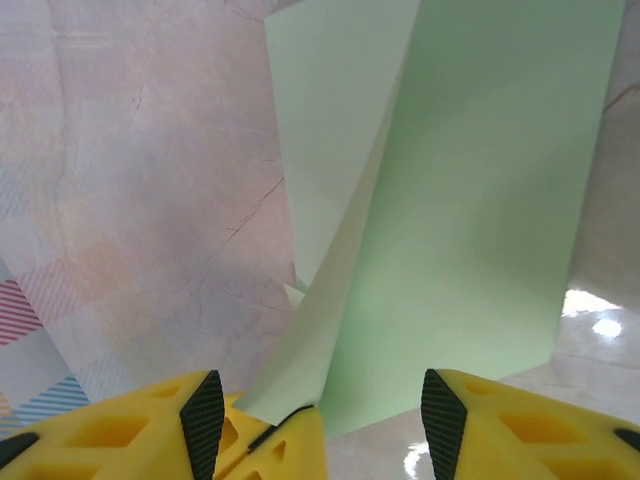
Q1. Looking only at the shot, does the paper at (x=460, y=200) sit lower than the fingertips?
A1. no

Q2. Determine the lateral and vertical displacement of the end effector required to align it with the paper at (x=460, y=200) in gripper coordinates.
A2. right: 39 millimeters / up: 34 millimeters

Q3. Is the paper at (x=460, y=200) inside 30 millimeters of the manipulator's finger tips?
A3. no

